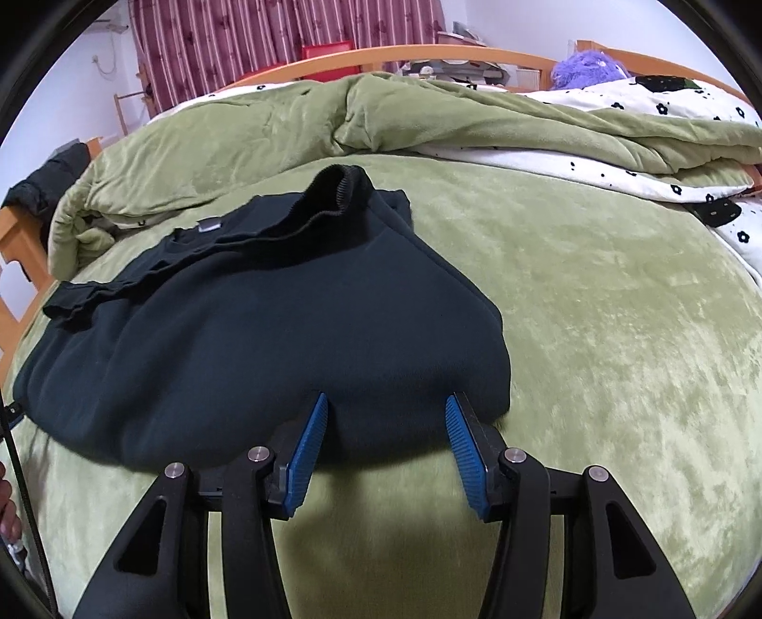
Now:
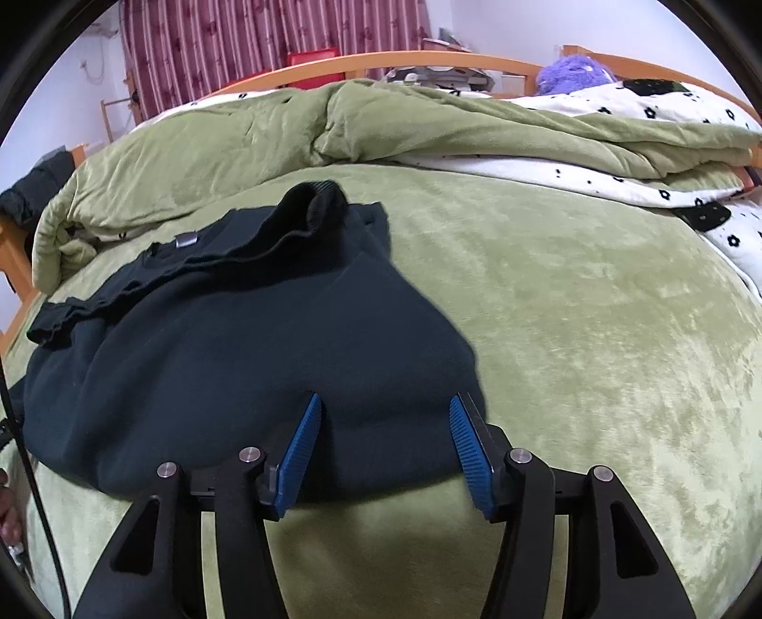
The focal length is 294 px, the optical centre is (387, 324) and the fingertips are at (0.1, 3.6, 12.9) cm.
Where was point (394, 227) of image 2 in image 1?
[416, 213]
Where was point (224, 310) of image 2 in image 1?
[258, 284]
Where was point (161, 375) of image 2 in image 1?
[194, 345]
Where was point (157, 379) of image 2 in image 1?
[191, 349]
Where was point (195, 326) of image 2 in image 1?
[230, 299]
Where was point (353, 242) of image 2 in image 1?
[380, 224]
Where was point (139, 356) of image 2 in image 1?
[172, 328]
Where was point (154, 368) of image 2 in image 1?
[187, 339]
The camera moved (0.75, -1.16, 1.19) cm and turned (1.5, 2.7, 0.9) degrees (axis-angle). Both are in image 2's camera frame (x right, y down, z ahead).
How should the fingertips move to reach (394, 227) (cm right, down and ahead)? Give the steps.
In image 1: (416, 213)
Lens distortion: small
With the camera's turn undone = (416, 213) rotated by (-1.5, -2.7, -0.9) degrees = (400, 222)
Parallax in x = 400 - 394 = 6 px, too small to triangulate
Estimated depth ~ 28.9 cm
Right of the camera ~ 0.8 cm
Down from the camera ~ -10.0 cm
From the fingertips = (right, down, depth) - fingertips = (0.8, -10.0, 28.9) - (0.1, 3.6, 12.9) = (0.7, -13.6, 16.0) cm
If I closed now, would that point be between the fingertips? no
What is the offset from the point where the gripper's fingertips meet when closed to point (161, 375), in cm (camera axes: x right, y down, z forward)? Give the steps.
In image 1: (194, 345)
Lens distortion: too large to triangulate
Estimated depth ~ 14.5 cm
Right of the camera ~ -14.4 cm
Down from the camera ~ 3.3 cm
From the fingertips = (right, down, depth) - fingertips = (-14.4, 3.3, 14.5) - (0.1, 3.6, 12.9) = (-14.5, -0.3, 1.6) cm
If I closed now, would that point be between the fingertips? no
